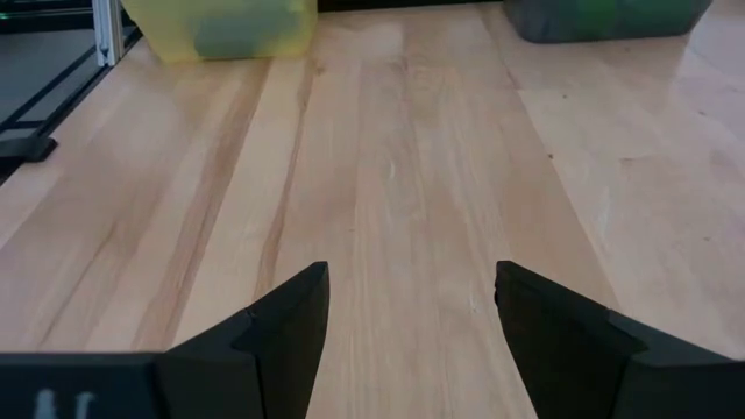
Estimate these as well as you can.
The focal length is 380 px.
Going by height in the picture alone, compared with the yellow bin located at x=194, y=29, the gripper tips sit lower.
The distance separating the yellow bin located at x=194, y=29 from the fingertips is 38.3 centimeters.
